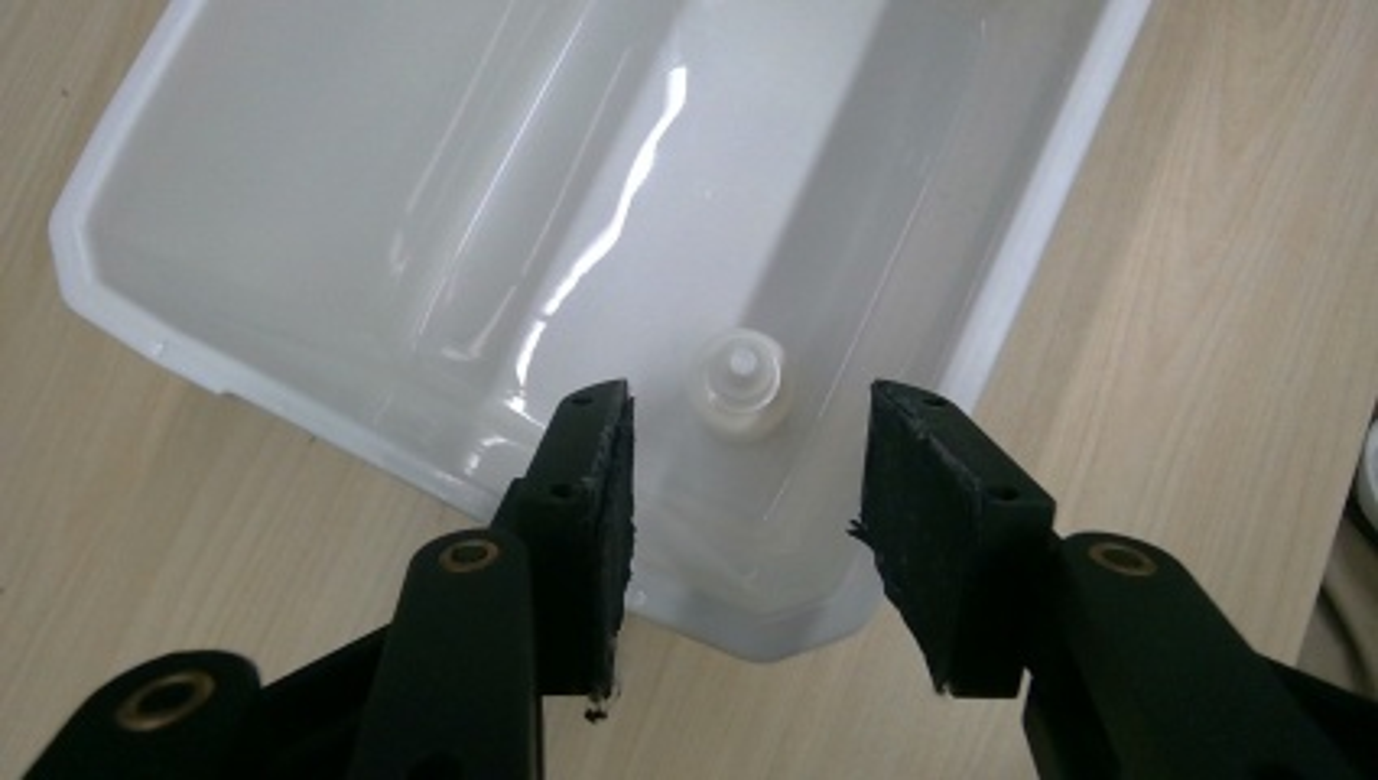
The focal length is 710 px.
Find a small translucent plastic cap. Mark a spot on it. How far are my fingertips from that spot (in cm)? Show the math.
Where the fingertips would meet: at (748, 437), depth ≈ 11.4 cm
Small translucent plastic cap: at (739, 388), depth ≈ 25.4 cm
Ahead = object depth - fingertip depth = 25.4 - 11.4 = 14.0 cm
Right of the fingertips ≈ 0.9 cm
Down from the fingertips ≈ -0.8 cm
Distance = √(ahead² + right² + down²) = √(14.0² + 0.9² + (-0.8)²) = 14.1 cm
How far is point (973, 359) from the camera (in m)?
0.123
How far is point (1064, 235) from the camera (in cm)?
25.6
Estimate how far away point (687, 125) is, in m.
0.270
